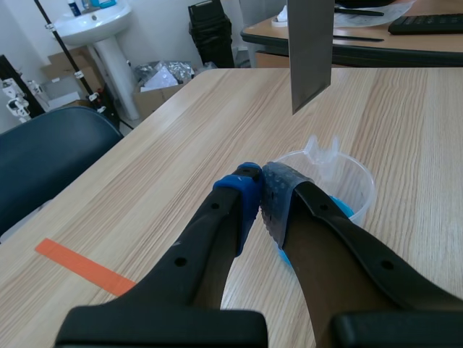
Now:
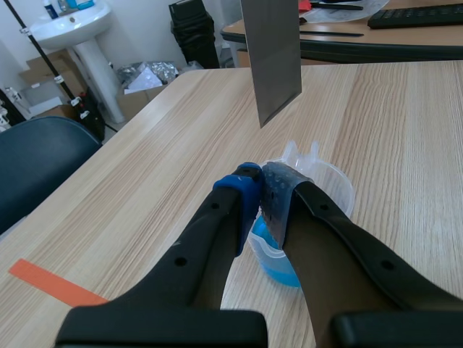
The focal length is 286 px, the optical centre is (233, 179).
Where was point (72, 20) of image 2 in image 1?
[94, 18]
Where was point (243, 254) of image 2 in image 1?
[260, 243]
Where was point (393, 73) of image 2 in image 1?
[413, 78]
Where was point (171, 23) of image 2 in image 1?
[190, 24]
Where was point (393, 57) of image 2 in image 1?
[413, 62]
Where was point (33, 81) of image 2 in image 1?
[54, 76]
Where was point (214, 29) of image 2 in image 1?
[231, 31]
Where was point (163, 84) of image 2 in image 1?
[179, 83]
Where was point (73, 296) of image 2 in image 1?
[96, 275]
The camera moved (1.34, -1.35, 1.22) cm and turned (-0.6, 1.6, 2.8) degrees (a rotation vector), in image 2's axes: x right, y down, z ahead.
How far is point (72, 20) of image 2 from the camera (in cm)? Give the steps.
In image 1: (94, 18)
Lens distortion: small
Corrected for the turn = (94, 18) rotated by (0.6, -1.6, -2.8) degrees = (75, 19)
Parallax in x = 75 - 72 = 3 px, too small to triangulate
Depth: about 188.5 cm
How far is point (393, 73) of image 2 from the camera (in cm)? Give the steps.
In image 1: (413, 78)
Lens distortion: small
Corrected for the turn = (413, 78) rotated by (0.6, -1.6, -2.8) degrees = (398, 68)
Parallax in x = 398 - 393 = 5 px, too small to triangulate
Depth: about 47.9 cm
